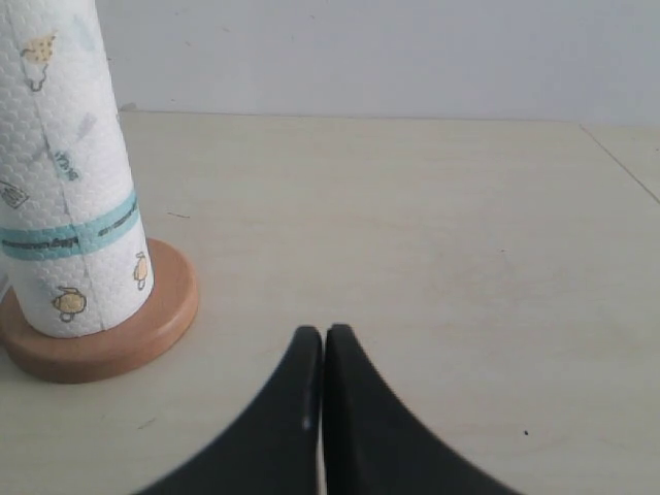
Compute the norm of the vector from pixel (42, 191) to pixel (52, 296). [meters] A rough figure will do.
0.07 meters
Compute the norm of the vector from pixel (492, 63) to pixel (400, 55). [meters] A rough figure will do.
0.11 meters
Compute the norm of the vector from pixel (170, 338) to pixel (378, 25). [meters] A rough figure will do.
0.44 meters
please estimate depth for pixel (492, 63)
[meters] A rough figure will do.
0.63 meters
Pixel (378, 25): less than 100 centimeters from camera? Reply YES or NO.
YES
